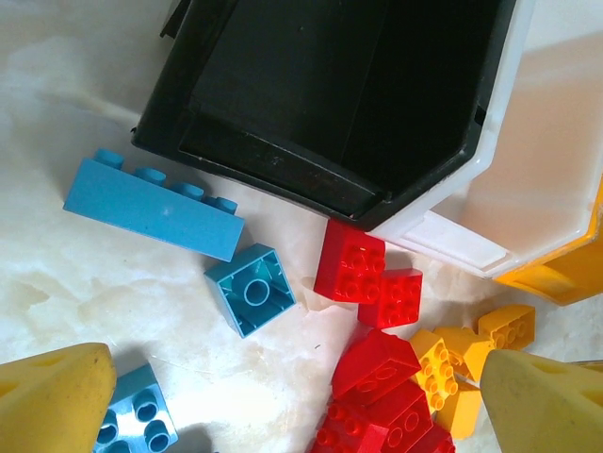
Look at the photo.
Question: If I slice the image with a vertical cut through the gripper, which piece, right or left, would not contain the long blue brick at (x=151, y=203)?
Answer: right

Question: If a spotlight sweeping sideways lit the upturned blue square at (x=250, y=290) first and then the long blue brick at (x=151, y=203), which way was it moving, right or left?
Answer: left

